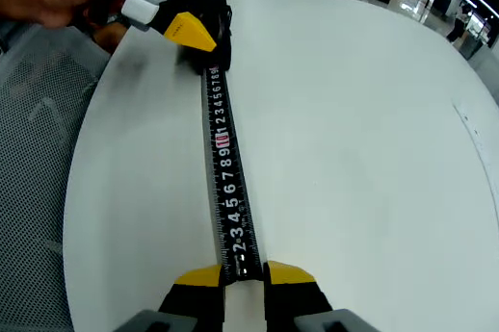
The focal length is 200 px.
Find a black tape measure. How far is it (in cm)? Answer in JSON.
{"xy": [238, 246], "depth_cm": 12.0}
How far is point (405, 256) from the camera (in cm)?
12.6
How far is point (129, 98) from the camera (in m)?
0.200
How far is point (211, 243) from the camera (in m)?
0.137
